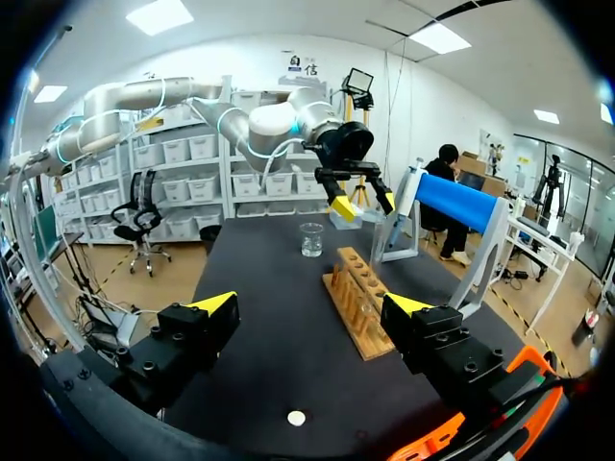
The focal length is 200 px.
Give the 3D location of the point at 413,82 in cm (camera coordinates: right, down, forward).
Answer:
(154.8, -215.9, 222.6)

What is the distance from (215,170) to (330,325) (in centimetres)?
223.0

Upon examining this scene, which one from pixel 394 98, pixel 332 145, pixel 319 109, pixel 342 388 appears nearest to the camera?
pixel 342 388

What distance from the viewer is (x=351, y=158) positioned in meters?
0.35

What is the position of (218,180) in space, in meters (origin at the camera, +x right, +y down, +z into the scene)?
(-0.972, -0.462, 1.930)

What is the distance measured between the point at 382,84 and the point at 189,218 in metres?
2.97

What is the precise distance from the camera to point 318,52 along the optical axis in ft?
6.21

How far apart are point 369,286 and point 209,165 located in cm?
228.1

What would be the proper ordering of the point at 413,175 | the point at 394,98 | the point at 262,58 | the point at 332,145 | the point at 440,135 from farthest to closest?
the point at 440,135
the point at 394,98
the point at 262,58
the point at 413,175
the point at 332,145

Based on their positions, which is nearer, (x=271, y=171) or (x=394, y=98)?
(x=271, y=171)

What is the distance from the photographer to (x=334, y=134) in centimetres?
32.9

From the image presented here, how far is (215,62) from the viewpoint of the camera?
1696 millimetres

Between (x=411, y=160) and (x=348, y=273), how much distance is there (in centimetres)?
291.1

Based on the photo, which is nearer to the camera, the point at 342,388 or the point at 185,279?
the point at 342,388

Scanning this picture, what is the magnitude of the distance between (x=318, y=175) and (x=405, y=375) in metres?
0.36

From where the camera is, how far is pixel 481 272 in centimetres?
25.2

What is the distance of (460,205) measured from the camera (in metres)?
0.31

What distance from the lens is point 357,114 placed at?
2303 mm

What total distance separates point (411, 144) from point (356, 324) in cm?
301.1

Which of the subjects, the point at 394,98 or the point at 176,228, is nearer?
the point at 176,228

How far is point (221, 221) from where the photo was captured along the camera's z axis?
6.761 feet

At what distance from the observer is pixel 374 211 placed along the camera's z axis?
0.91 meters

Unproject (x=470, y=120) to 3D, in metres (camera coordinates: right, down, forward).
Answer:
(3.053, -1.997, 2.612)
